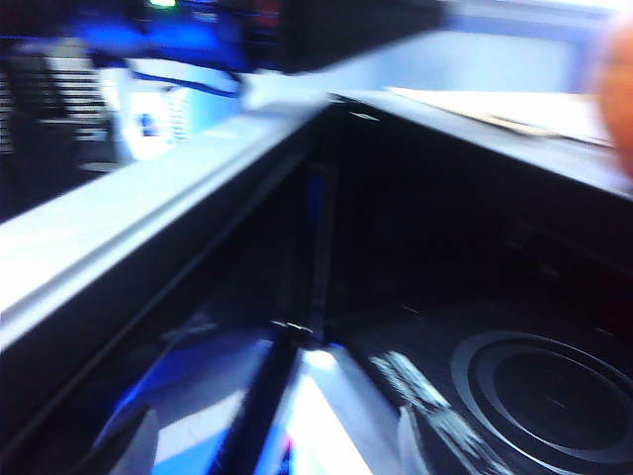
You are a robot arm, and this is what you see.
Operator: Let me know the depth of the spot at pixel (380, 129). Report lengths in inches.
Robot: 11.3 in
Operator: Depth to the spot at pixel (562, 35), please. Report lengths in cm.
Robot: 66.1 cm
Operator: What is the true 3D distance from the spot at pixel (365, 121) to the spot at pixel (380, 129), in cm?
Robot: 1.6 cm
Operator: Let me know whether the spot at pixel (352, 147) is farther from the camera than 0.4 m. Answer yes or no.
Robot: No
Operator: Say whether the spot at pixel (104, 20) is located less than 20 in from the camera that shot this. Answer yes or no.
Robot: Yes
